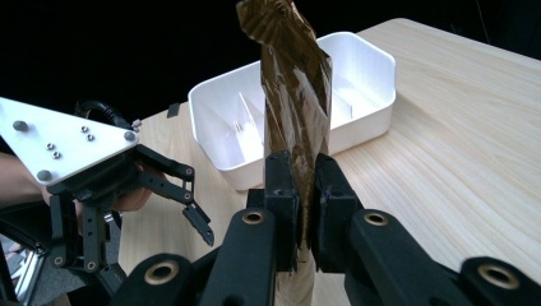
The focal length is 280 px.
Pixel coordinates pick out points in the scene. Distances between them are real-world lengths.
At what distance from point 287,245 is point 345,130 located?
0.254 m

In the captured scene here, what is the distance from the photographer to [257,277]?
5.2cm

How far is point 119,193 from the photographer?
23.4 cm

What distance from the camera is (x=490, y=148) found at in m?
0.294

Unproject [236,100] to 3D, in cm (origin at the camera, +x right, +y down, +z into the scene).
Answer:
(-4.8, -7.8, 40.3)

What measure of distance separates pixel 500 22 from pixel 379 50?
117.8 cm

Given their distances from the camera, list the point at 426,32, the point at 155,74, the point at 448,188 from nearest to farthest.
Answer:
1. the point at 448,188
2. the point at 426,32
3. the point at 155,74

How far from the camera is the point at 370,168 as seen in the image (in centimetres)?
31.7

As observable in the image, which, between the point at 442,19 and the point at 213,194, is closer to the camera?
the point at 213,194

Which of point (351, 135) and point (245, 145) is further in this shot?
point (245, 145)

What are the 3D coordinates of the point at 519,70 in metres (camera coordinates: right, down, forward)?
(0.338, -0.112, 0.371)

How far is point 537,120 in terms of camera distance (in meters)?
0.305

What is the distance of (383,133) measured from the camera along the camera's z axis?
341 millimetres

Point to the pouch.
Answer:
(296, 82)

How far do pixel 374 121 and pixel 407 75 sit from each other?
0.167 metres

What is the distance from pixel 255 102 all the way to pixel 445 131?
0.251 m

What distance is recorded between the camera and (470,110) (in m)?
0.343

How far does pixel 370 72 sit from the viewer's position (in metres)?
0.354
